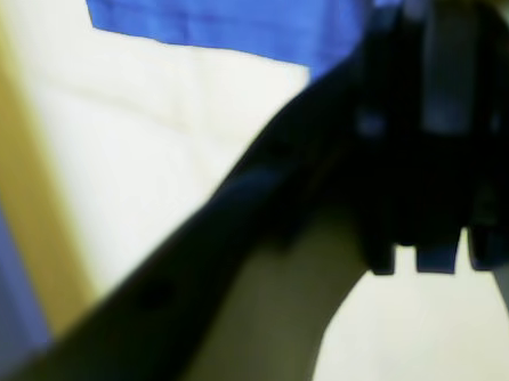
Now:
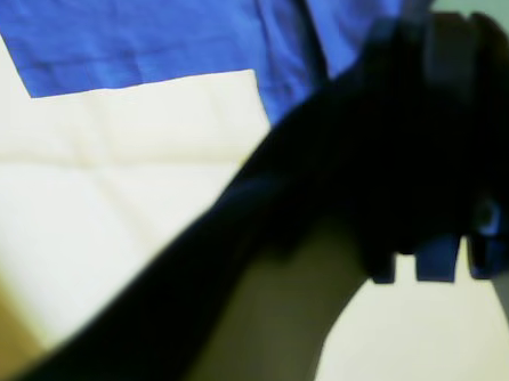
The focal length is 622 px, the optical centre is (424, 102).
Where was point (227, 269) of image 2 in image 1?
on the gripper
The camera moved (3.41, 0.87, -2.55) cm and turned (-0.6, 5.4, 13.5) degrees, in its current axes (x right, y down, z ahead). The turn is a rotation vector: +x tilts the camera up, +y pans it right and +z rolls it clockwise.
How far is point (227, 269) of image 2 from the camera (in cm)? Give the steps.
In image 1: it moves with the camera, so can't triangulate
Depth by eye ~ 6.6 cm
